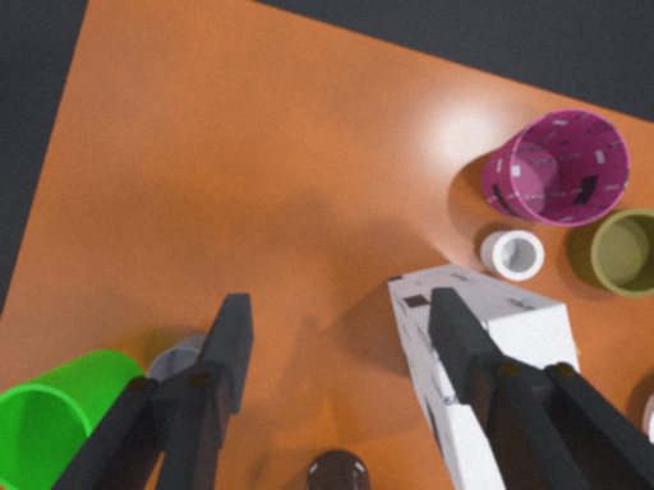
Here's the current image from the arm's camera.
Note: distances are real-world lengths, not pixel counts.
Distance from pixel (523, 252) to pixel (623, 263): 81 mm
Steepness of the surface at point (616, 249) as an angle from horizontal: 0°
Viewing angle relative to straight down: 4°
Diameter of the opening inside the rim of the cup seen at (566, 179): 71 mm
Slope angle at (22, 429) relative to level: 89°
